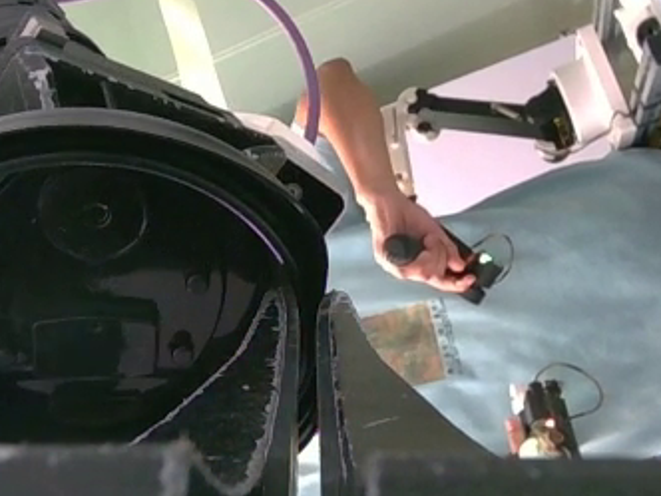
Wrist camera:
The distance between the lens and the surface at <138, 361> is sixteen centimetres.
The black lid at <54, 257> and the surface at <70, 303> sit about one centimetre from each other.
In this image, the depth of the black lid at <54, 257> is roughly fifteen centimetres.
The z-distance from the camera to the surface at <590, 104> is one hundred two centimetres.
The camera is separated from the surface at <42, 359> by sixteen centimetres.
